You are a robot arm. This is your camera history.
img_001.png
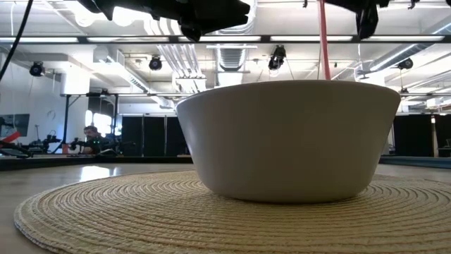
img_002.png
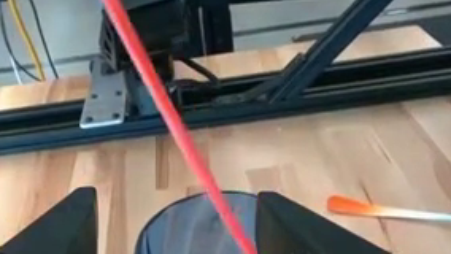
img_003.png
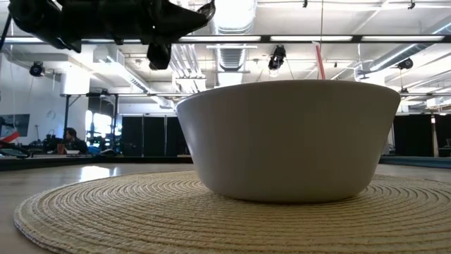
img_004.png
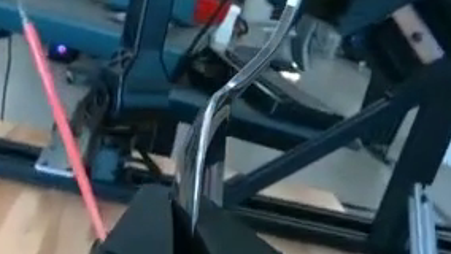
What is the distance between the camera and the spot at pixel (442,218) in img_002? It's 17.2 inches away.
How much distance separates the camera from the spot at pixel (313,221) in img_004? Its depth is about 27.7 inches.
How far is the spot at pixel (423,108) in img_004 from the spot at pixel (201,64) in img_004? Approximately 19.3 inches.
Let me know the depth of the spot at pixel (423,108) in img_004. Somewhere near 24.4 inches.
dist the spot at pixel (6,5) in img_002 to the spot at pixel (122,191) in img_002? Best guess: 30.7 inches.
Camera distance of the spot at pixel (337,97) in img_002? It's roughly 22.7 inches from the lens.
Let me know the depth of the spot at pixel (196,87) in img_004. About 38.5 inches.
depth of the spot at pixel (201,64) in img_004 Roughly 40.0 inches.
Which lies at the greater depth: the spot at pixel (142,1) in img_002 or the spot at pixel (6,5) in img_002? It's the spot at pixel (6,5) in img_002.
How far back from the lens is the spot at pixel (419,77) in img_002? About 23.4 inches from the camera.
